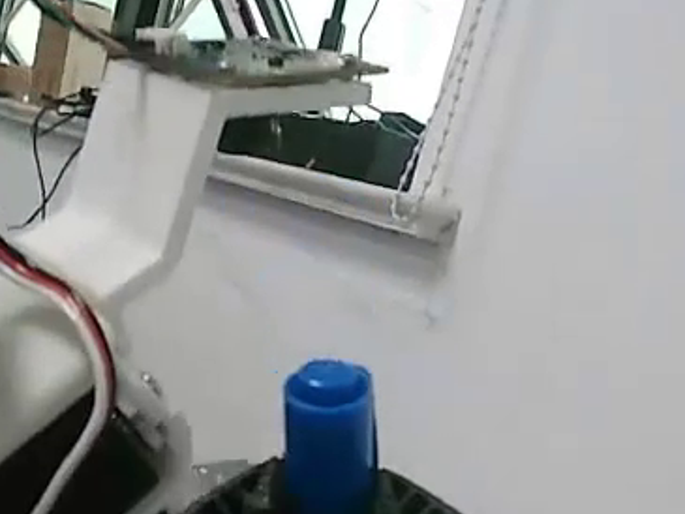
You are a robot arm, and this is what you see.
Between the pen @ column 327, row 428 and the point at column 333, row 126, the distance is 765 millimetres.
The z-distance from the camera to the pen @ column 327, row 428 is 116 millimetres.
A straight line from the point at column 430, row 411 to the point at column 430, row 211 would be 159 millimetres long.
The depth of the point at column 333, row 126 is 865 millimetres.
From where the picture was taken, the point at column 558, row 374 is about 564 millimetres away.
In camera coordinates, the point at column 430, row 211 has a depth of 674 millimetres.
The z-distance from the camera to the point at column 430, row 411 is 648 millimetres.
